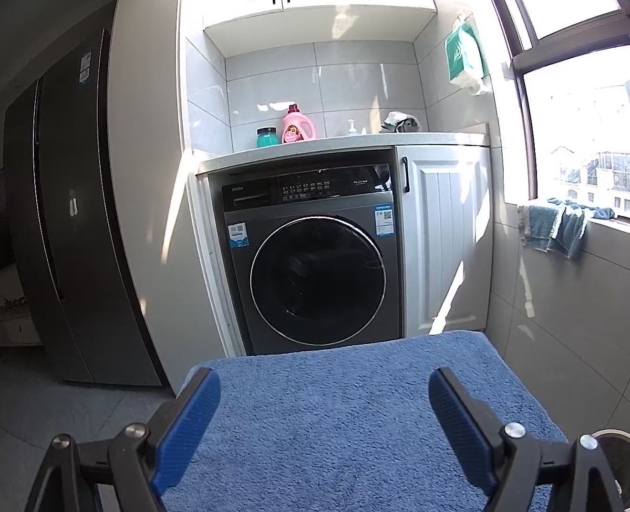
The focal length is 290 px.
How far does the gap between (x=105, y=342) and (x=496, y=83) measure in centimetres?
200.1

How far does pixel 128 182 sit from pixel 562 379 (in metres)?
1.609

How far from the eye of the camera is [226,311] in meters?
1.082

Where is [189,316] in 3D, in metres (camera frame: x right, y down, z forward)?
(-0.469, 0.214, 0.999)

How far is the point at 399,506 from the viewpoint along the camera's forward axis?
0.216 meters

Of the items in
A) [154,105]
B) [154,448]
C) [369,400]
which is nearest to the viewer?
[154,448]

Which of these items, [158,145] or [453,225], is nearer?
[158,145]

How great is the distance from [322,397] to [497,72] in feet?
4.031

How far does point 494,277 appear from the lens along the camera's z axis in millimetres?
1056

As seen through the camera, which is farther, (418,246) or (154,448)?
(418,246)

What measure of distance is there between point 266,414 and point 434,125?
5.249 feet

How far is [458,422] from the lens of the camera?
76 millimetres

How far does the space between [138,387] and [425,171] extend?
5.402 ft

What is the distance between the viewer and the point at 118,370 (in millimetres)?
1133

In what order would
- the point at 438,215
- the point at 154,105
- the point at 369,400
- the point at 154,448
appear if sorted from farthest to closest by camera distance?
the point at 438,215 > the point at 154,105 > the point at 369,400 > the point at 154,448

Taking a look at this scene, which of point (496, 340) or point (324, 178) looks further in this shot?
point (496, 340)

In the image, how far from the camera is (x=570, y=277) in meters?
0.607

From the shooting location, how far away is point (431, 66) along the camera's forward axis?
1260 mm

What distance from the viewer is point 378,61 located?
4.652ft

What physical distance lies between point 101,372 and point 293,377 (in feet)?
4.367

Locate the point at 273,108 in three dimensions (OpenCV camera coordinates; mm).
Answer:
(-235, -831, 1488)

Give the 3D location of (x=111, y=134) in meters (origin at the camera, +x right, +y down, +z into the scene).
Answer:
(-0.749, -0.475, 0.828)

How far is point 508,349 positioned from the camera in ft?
3.127
